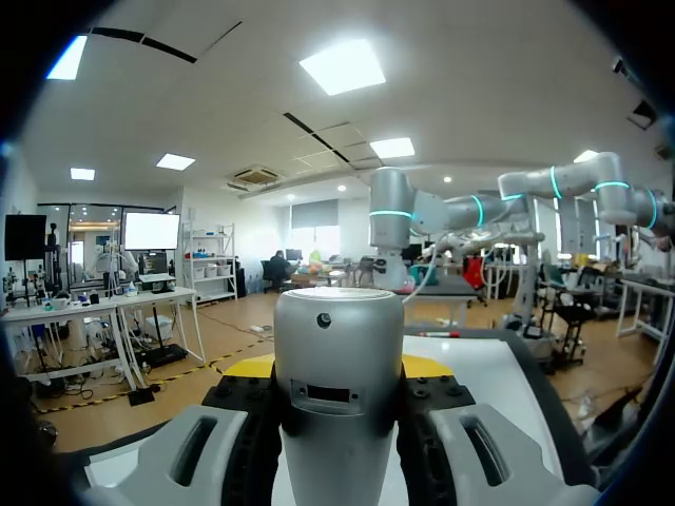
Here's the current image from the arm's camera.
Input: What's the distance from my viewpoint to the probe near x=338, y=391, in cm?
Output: 6.9 centimetres
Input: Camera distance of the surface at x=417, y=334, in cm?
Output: 71.3 centimetres
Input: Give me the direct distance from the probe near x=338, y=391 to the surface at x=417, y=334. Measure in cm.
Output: 72.5 centimetres
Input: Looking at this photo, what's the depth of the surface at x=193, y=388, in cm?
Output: 127.4 centimetres
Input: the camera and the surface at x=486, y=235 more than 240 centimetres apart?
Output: No
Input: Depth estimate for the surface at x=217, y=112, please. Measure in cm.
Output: 178.8 centimetres
